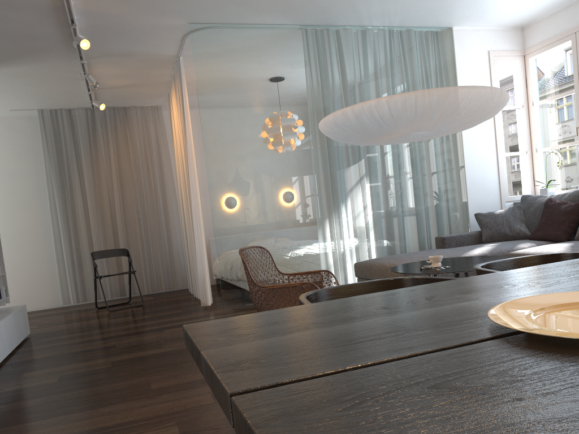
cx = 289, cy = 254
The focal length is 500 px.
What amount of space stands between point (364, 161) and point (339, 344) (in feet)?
14.9

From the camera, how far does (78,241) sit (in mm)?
7075

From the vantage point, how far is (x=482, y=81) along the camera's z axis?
5602 mm

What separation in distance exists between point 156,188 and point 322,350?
700cm

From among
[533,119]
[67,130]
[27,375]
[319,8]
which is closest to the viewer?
[27,375]

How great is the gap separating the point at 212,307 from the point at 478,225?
3061 mm

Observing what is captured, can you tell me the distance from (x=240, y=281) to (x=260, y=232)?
510 mm

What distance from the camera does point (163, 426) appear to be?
7.67 ft

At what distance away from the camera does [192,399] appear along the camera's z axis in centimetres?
266

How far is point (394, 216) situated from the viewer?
5304 mm

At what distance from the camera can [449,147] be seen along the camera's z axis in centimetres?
549

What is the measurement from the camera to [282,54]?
4866 millimetres

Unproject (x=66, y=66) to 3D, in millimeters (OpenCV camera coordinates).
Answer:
(-2392, -2013, 5362)

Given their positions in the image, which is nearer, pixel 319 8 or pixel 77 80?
pixel 319 8

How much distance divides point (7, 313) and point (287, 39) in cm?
370

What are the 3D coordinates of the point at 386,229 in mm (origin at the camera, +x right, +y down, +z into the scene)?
(1024, -263, 5282)

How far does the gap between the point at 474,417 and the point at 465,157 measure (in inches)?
217

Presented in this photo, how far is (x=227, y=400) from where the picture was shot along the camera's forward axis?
66 cm

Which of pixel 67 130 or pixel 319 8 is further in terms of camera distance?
pixel 67 130

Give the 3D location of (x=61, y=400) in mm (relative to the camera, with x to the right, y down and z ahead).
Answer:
(-1320, 847, 2893)

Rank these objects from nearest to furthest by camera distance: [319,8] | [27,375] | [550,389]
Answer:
[550,389], [27,375], [319,8]

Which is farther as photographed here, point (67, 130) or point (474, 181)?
point (67, 130)

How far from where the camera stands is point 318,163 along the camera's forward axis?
16.5ft
